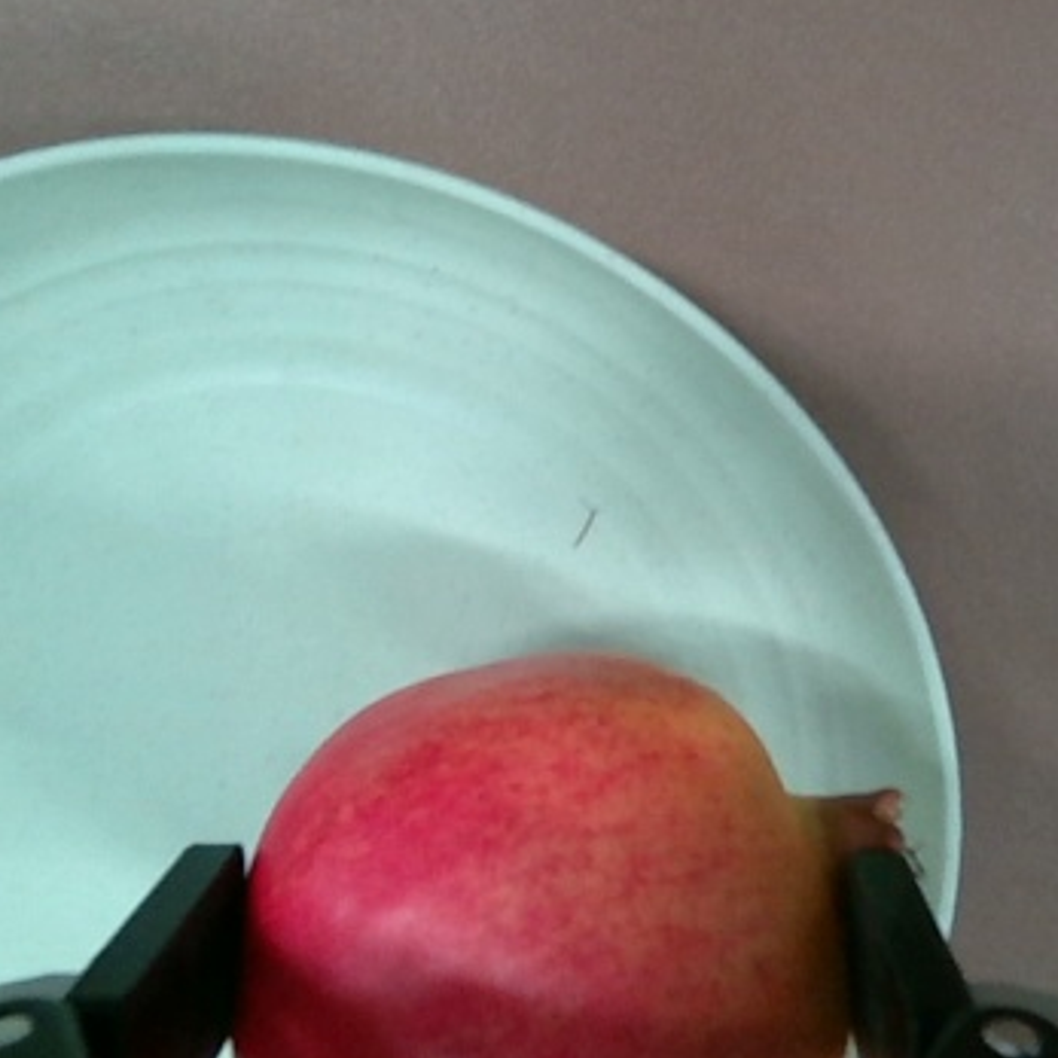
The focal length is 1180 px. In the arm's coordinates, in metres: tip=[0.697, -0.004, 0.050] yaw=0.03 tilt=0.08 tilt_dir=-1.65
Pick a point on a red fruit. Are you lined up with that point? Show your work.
Red fruit: pixel (547, 922)
Where the gripper would land: (555, 891)
Gap right in the image: about 0.003 m
Gap up in the image: about 0.022 m, ignoring height (the point only appears below the landing spot because of the viewpoint)
Image right, in the arm's axes = (cos(yaw), sin(yaw)) = (cos(0.03), sin(0.03)) = (1.000, 0.030)
Image up, in the arm's axes = (-sin(yaw), cos(yaw)) = (-0.030, 1.000)
Move = gap right * image right + gap up * image up = 0.003 * (1.000, 0.030) + 0.022 * (-0.030, 1.000) = (0.002, 0.022) m
New position = tip + move = (0.697, -0.004) + (0.002, 0.022) = (0.699, 0.018) m
Distance to move = sqrt(0.002^2 + 0.022^2) = 0.022 m
Lined up (within 0.02 m)? 0.022 >= 0.02, so no
